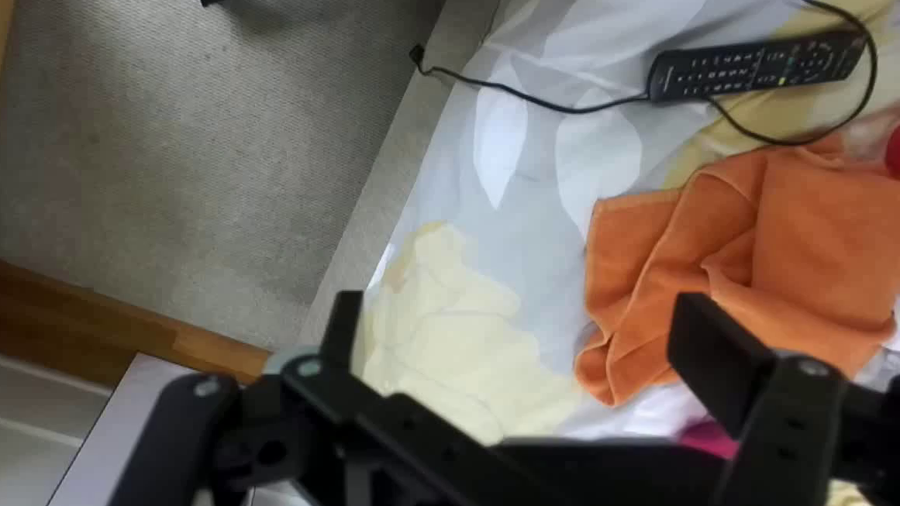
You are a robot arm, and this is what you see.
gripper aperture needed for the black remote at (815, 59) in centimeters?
4.7
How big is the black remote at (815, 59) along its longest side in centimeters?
21.0
